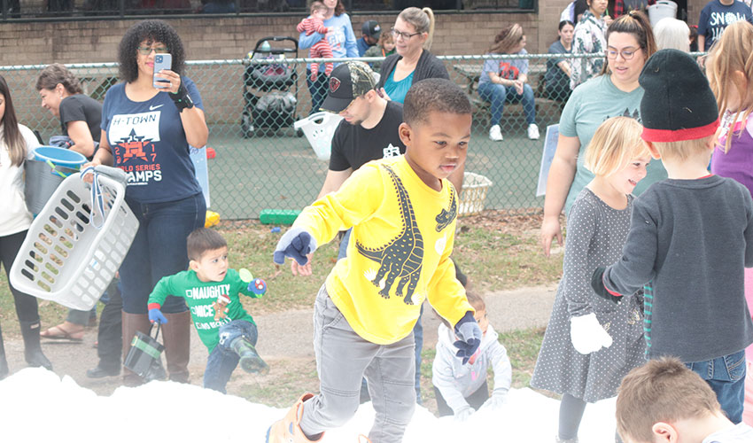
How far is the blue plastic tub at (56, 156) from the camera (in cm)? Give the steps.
Edges: (32, 151), (86, 162)
True size ≈ 31.5 cm
Size in pixels = √((86 - 32)² + (162 - 151)²) = 55 px
Focal length ≈ 790 px
Distance = focal length × true size / size in pixels = 790 × 31.5 / 55 = 452.5 cm
